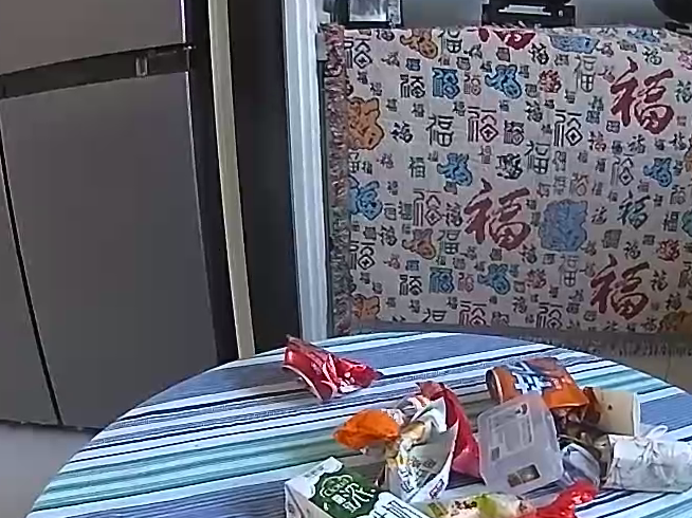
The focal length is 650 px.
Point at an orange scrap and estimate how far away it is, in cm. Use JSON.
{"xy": [369, 427], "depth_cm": 51.5}
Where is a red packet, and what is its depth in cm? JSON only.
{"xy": [325, 369], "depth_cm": 61.1}
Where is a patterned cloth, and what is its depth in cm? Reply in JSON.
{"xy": [574, 182], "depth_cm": 107.5}
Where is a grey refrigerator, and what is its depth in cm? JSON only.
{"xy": [23, 55], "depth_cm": 102.0}
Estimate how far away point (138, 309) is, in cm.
123.6
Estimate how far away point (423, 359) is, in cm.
69.2
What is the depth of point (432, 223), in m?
1.14
